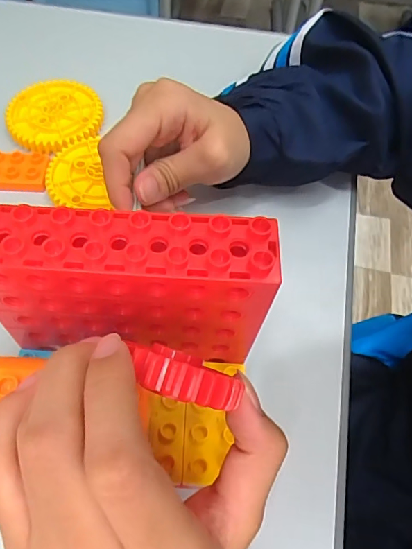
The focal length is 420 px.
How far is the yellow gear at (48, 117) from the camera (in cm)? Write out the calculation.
Opposite edges: (4, 116), (103, 116)
Real span ≈ 8.4 cm
Span in pixels = 103 - 4 = 99 px
Depth = focal length · real span / span in pixels = 420 · 8.4 / 99 = 35.6 cm
